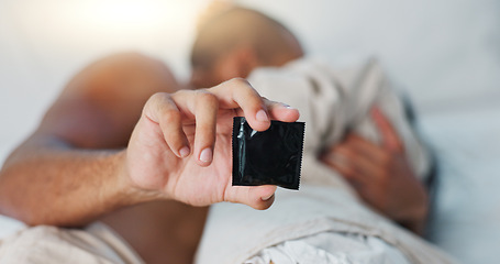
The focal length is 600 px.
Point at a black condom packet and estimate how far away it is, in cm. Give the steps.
Pixel: (267, 154)
Edges: (233, 155), (301, 153)
Size in pixels = √((301 − 233)² + (155 − 153)²) = 68 px
Real size ≈ 5.5 cm
Depth = focal length × real size / size in pixels = 600 × 5.5 / 68 = 48.5 cm
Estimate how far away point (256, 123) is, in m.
0.479
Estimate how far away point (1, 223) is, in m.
0.683
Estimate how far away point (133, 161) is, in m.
0.561
